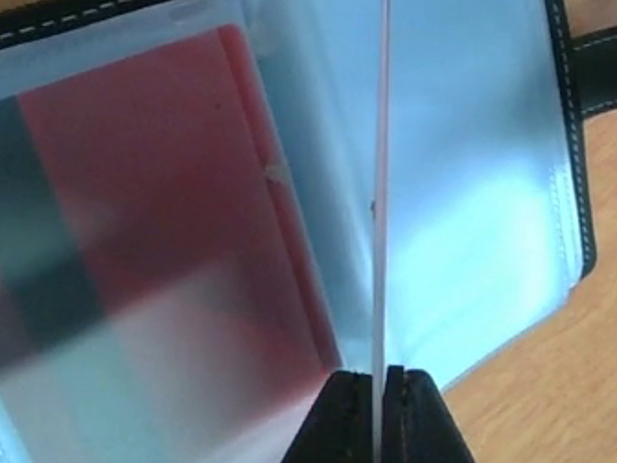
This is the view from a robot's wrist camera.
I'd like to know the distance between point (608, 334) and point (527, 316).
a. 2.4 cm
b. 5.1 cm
b

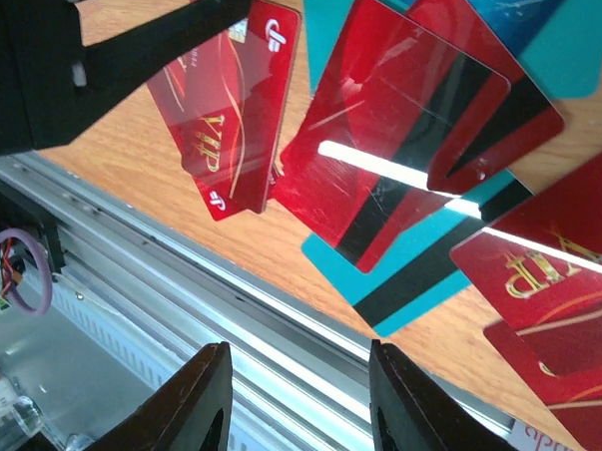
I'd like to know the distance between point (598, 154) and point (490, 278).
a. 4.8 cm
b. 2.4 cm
a

